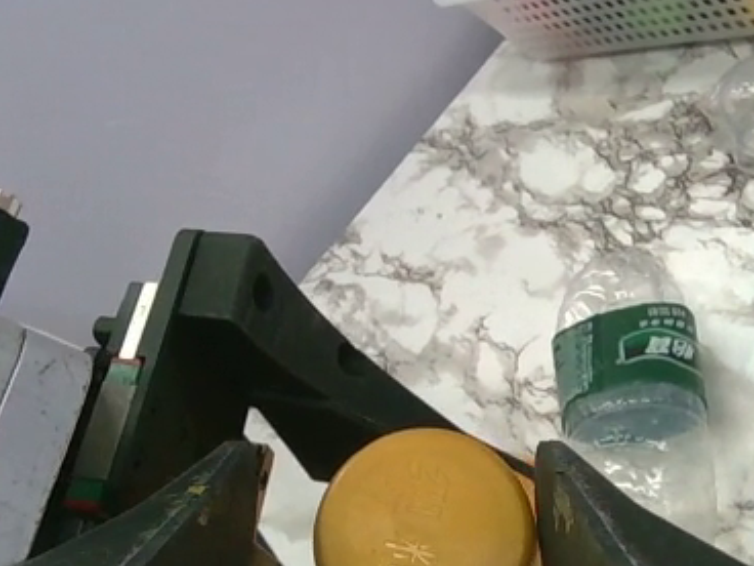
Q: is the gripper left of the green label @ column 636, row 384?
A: Yes.
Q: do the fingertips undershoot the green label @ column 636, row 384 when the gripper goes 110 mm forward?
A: Yes.
